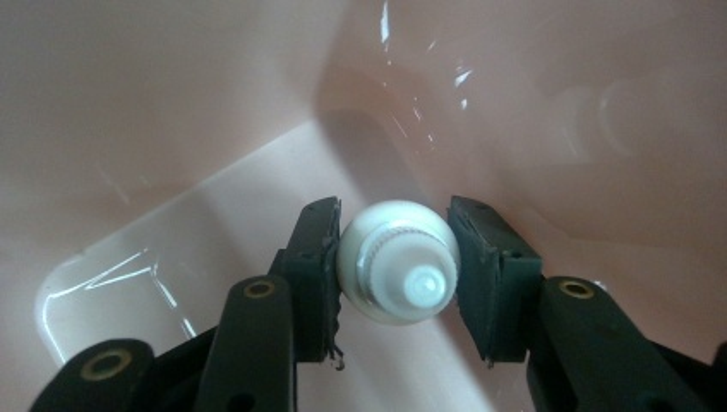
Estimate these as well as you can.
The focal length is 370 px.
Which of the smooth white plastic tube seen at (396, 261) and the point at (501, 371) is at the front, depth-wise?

the smooth white plastic tube seen at (396, 261)

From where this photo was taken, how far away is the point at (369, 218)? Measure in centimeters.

8.5 centimeters

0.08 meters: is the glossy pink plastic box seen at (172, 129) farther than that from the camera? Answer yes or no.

yes

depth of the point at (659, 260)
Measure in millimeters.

141 millimeters

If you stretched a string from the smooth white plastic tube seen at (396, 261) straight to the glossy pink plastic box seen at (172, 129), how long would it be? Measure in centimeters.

11.2 centimeters

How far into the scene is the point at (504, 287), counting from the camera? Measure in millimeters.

74 millimeters

